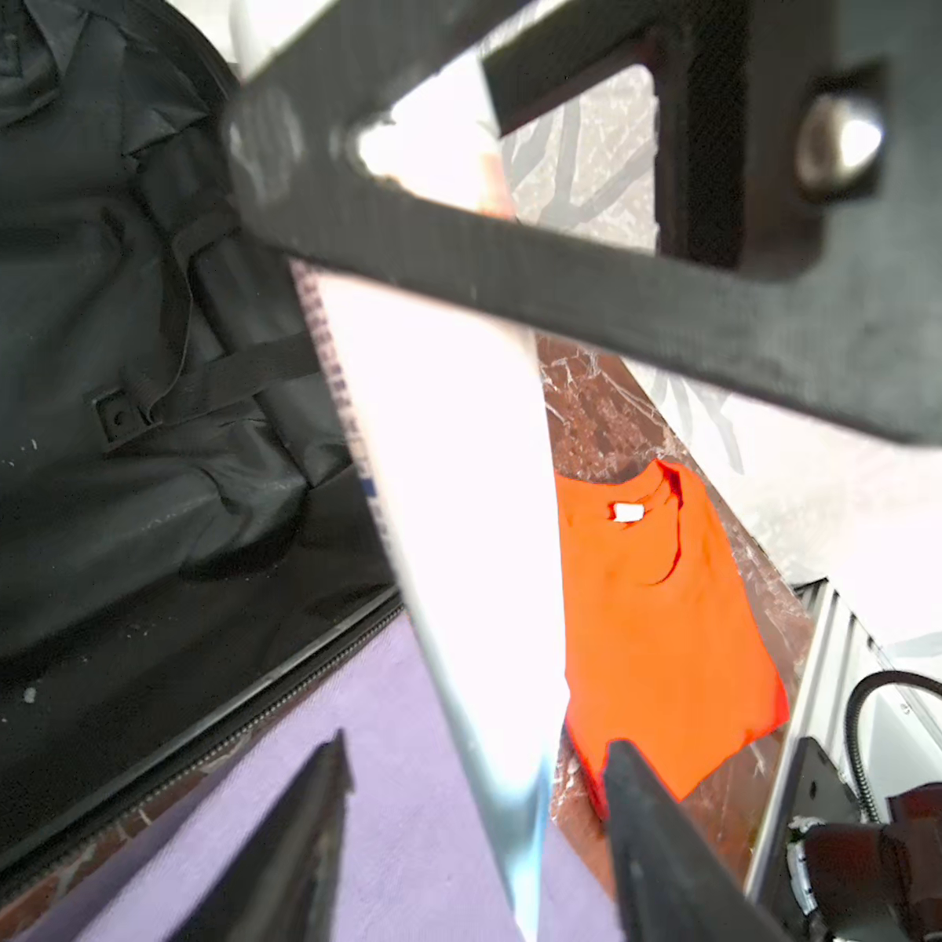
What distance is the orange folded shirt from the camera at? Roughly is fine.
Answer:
0.39 m.
